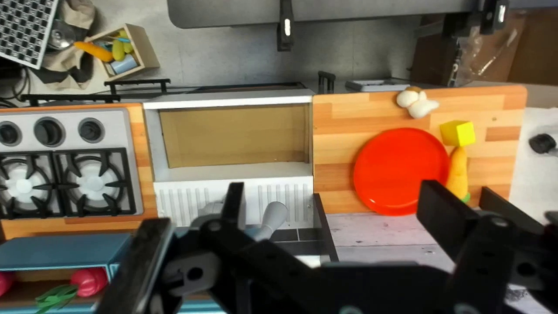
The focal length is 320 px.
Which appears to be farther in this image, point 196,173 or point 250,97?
point 196,173

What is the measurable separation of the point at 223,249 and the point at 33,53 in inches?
48.29

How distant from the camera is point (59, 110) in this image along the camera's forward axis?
23.44 inches

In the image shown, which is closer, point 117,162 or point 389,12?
point 389,12

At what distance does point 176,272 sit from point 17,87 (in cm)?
142.4

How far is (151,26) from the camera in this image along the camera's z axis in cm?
111.0

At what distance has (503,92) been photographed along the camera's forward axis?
1.941ft

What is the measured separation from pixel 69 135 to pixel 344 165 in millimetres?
528

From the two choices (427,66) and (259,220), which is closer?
(259,220)

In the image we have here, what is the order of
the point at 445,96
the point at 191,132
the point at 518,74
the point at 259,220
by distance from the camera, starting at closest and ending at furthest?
the point at 445,96, the point at 259,220, the point at 191,132, the point at 518,74

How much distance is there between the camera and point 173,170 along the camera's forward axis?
2.381 ft

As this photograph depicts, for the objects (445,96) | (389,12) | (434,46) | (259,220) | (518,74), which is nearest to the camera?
(389,12)

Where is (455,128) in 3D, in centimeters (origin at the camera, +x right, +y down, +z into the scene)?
(32.2, -5.2, 58.2)

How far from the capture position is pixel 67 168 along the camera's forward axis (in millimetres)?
614

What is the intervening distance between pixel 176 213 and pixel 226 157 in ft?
0.538

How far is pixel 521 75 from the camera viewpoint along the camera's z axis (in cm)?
99.6

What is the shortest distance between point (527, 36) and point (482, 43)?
0.119 metres

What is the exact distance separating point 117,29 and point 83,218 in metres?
0.610

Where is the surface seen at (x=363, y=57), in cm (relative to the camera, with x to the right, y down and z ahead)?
(30.0, -35.1, 112.7)

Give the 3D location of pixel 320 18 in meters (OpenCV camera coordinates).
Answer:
(0.059, -0.197, 0.454)

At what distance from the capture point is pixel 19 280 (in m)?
0.628

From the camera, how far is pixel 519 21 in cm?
101.0

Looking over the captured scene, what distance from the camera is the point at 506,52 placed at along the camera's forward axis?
3.406 ft
